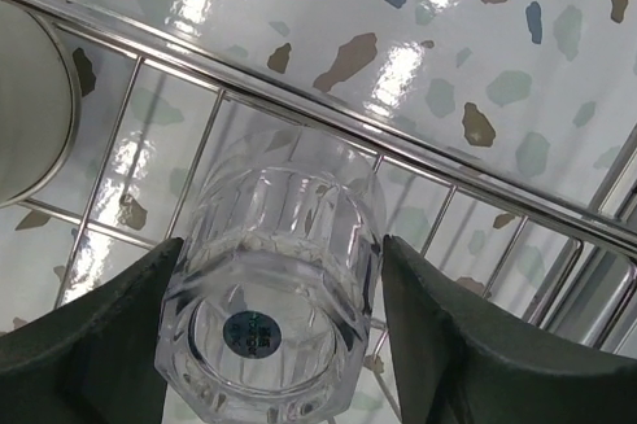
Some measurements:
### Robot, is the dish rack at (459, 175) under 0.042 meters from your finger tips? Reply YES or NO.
NO

